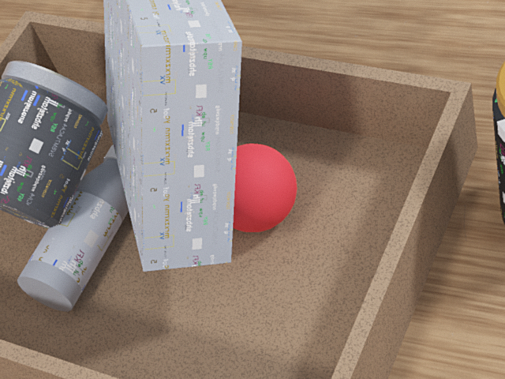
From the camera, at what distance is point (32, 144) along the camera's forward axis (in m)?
0.74

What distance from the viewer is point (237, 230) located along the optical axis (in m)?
0.81

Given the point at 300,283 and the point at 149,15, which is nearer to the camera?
the point at 149,15

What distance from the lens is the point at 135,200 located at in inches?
28.12

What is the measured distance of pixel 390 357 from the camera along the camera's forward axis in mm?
704

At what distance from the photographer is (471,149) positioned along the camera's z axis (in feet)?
2.59

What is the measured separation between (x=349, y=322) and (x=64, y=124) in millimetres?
248

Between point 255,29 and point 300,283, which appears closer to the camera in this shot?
point 300,283

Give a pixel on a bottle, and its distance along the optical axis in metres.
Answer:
(77,238), 0.786 metres

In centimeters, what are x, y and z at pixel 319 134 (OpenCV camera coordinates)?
(5.4, -4.4, 84.8)

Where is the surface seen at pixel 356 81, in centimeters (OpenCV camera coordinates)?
(7.8, -8.1, 78.3)

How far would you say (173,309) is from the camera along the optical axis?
780 mm

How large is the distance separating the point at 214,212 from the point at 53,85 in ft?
0.52

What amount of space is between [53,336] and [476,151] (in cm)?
35.2

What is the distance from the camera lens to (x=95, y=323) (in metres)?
0.79

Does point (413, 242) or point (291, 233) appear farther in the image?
point (291, 233)

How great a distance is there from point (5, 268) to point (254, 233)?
20.5 cm

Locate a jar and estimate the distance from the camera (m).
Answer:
(44, 141), 0.741 m

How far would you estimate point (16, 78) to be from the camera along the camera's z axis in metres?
0.76
